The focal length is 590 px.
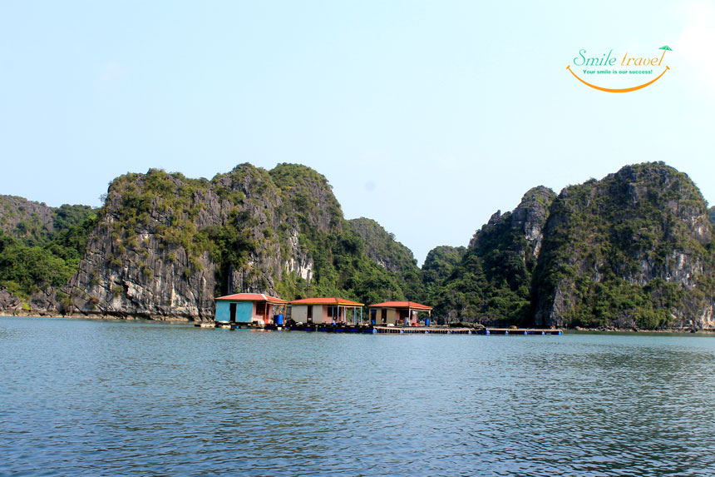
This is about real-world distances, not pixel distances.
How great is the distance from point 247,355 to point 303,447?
18176 mm

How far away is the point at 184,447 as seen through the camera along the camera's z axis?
36.7ft

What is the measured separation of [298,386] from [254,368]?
5.06 metres

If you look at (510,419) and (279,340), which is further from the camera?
(279,340)

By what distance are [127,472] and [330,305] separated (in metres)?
49.2

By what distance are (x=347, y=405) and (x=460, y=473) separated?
19.7 feet

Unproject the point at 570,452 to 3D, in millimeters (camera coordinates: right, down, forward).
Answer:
(4283, 4291, 11789)

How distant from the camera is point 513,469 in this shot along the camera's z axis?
34.6 ft

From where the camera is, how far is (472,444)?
12211 mm

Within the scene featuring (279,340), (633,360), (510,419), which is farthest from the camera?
(279,340)

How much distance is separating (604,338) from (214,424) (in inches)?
2381

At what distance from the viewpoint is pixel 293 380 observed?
66.3 ft

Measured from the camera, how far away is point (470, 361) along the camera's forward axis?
29.8m

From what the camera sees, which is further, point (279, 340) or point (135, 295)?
point (135, 295)

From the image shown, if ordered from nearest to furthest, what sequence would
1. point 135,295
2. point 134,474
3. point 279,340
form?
point 134,474 < point 279,340 < point 135,295

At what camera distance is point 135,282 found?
76.4 m

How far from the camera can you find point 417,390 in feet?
62.5

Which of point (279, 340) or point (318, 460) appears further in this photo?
point (279, 340)

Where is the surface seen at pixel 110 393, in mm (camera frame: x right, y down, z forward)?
(-6903, 4331, 16438)

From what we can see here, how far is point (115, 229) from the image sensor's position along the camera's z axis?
78125 millimetres

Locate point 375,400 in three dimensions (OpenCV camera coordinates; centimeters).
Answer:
(51, 463, 1675)

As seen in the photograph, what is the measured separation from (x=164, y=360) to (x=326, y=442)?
1534 centimetres

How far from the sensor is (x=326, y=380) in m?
20.5
